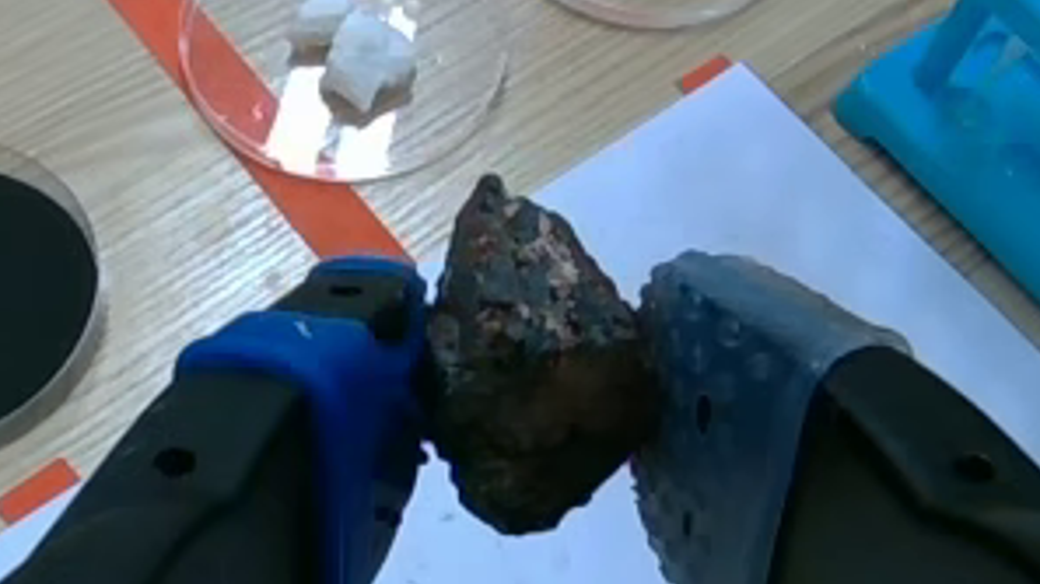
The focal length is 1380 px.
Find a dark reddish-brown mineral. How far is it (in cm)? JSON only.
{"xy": [548, 400], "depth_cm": 13.0}
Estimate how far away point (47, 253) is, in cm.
34.8
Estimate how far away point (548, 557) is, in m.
0.322
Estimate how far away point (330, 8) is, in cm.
38.0
